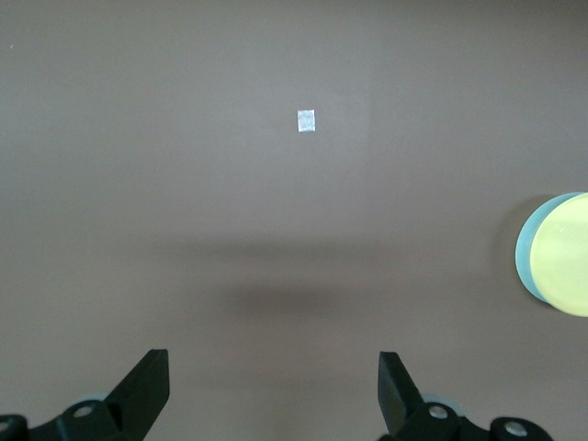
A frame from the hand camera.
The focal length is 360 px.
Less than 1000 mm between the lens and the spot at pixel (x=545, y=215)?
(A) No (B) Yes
(B)

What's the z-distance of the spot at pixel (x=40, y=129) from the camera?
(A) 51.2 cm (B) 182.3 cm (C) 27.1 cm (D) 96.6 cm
(A)

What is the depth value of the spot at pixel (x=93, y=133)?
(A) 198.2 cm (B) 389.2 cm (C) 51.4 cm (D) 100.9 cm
(C)

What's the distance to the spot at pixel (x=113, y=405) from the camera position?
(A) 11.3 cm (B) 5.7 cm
(A)

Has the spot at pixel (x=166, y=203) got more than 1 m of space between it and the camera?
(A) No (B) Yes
(A)

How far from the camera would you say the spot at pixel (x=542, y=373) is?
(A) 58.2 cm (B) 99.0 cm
(A)

